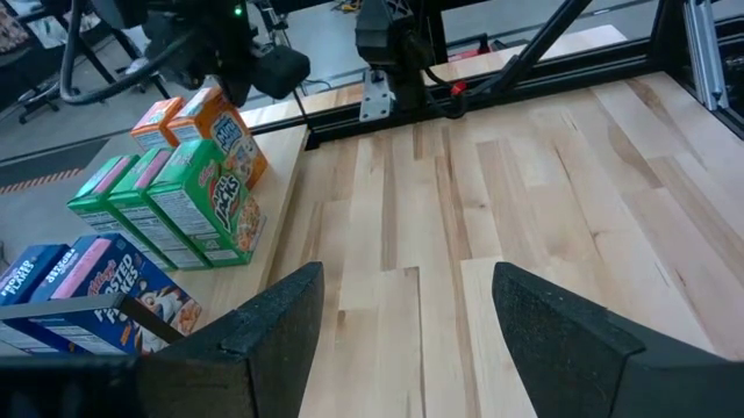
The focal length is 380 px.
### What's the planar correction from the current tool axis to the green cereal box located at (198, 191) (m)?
0.177 meters left, 0.046 meters down

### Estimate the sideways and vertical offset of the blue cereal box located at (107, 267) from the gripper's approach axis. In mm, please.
220 millimeters left, 85 millimeters down

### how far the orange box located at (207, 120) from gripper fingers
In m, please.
0.418 meters

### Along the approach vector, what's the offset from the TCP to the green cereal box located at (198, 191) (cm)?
24.0 centimeters

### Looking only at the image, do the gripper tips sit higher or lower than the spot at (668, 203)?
lower

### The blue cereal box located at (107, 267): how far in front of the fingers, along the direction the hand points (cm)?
16.2 centimeters

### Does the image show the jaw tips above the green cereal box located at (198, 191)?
no

